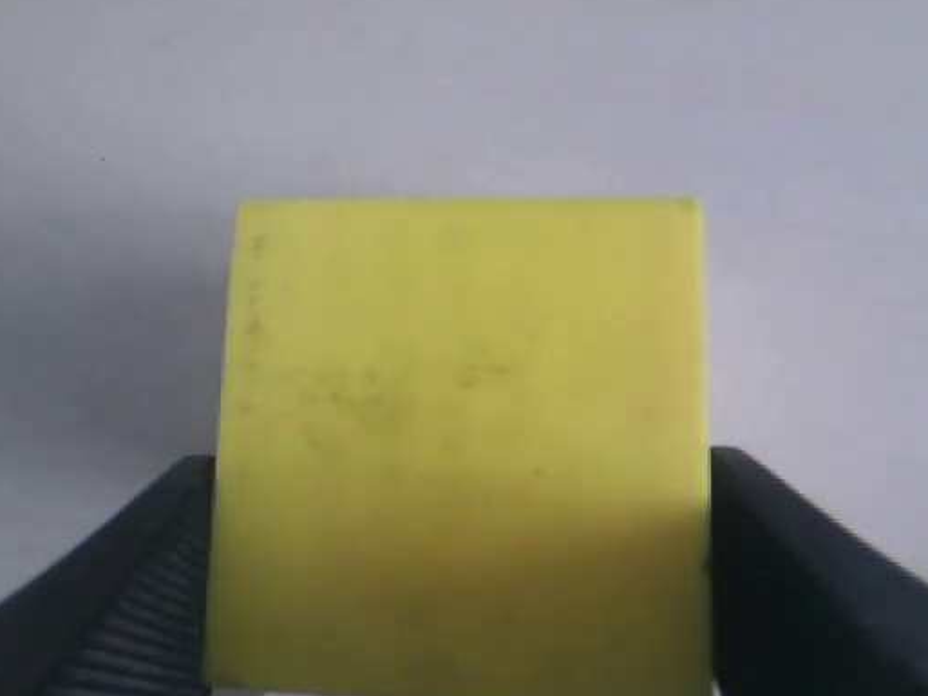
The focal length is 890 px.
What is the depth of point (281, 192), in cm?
27.5
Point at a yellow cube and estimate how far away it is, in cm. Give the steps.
Location: (462, 503)
Edge pixels: (219, 460), (708, 460)
Size in the image = 708 - 219 = 489 px
Real size ~ 5.6 cm
Depth = focal length * real size / size in the image = 890 * 5.6 / 489 = 10.2 cm
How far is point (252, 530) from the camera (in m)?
0.10
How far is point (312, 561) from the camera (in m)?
0.10
